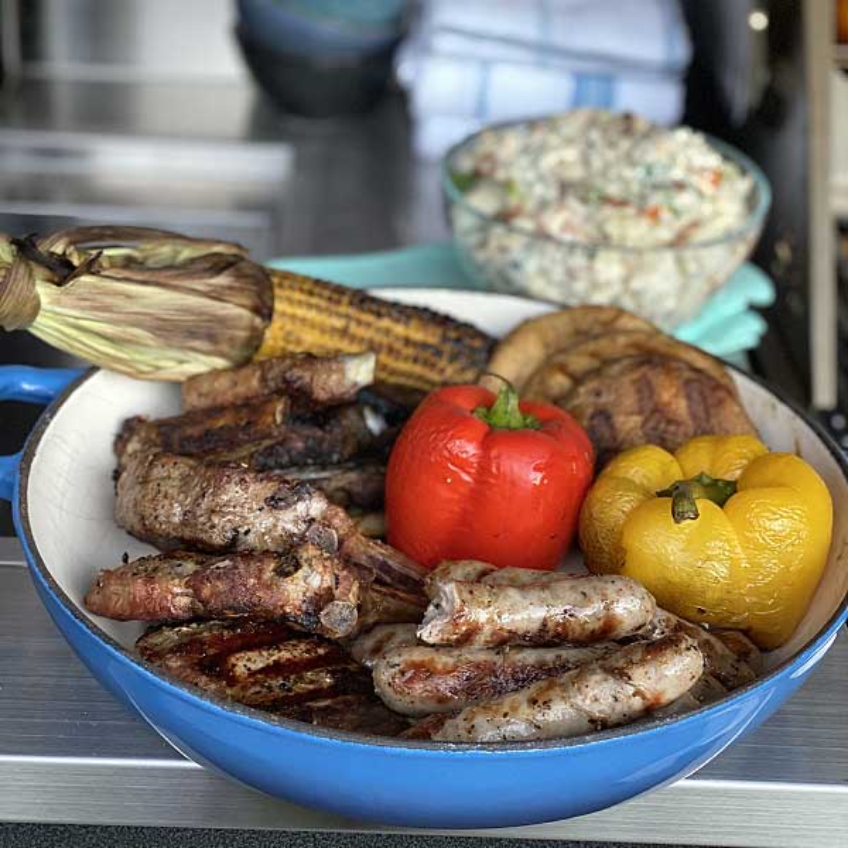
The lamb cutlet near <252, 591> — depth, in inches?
29.4
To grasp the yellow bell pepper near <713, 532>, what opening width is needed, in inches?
3.7
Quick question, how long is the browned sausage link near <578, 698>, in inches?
4.1
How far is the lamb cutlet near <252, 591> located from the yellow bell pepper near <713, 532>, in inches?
7.0
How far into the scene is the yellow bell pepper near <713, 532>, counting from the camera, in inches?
30.6
